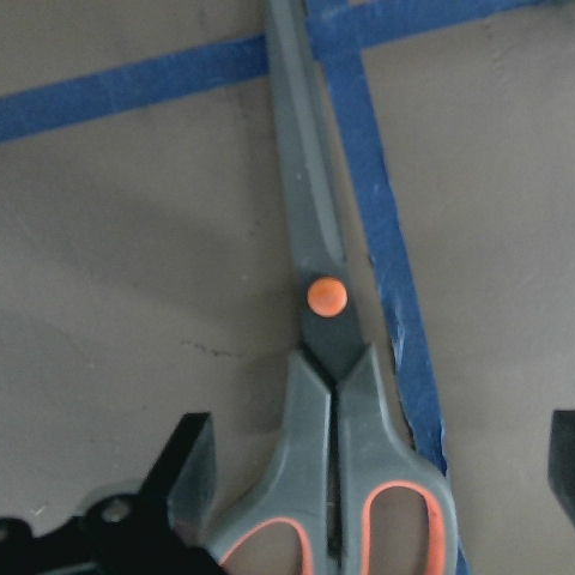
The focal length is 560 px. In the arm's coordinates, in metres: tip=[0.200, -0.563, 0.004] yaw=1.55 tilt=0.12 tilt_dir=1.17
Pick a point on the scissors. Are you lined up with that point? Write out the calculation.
Scissors: pixel (328, 347)
Spot straight below the gripper: (382, 421)
Error right in the image ~ -0.014 m
Error up in the image ~ 0.023 m
Image right, in the arm's axes = (cos(yaw), sin(yaw)) = (cos(1.55), sin(1.55)) = (0.021, 1.000)
Image up, in the arm's axes = (-sin(yaw), cos(yaw)) = (-1.000, 0.021)
Move = error right * image right + error up * image up = -0.014 * (0.021, 1.000) + 0.023 * (-1.000, 0.021) = (-0.023, -0.014) m
Target = tip + move = (0.200, -0.563) + (-0.023, -0.014) = (0.177, -0.577) m
Distance to move = sqrt((-0.023)**2 + (-0.014)**2) = 0.027 m
Lined up (within 0.02 m)? 0.027 >= 0.02, so no
